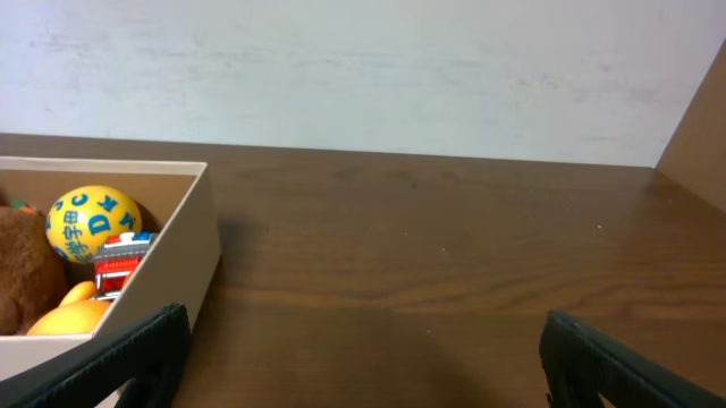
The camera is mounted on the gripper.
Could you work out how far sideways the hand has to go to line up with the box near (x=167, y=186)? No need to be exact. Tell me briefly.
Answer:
Best guess: 17 cm left.
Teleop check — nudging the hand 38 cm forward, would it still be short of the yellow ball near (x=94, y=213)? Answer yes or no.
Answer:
no
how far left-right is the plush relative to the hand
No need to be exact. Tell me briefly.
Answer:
Should be 22 cm left.
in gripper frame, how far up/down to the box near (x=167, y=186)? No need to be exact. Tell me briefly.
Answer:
Move 5 cm down.
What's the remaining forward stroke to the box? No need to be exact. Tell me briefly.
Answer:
Estimated 22 cm.
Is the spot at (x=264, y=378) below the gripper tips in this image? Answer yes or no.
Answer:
Yes.
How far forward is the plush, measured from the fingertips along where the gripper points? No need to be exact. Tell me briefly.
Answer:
Roughly 13 cm ahead of the tips.
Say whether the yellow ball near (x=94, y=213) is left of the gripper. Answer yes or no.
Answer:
yes
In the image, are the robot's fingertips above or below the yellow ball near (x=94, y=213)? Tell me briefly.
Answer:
The robot's fingertips appear below the yellow ball near (x=94, y=213) in the image.
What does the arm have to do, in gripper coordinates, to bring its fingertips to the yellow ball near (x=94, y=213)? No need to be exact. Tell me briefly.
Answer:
It's 20 cm left, 5 cm down and 17 cm forward.
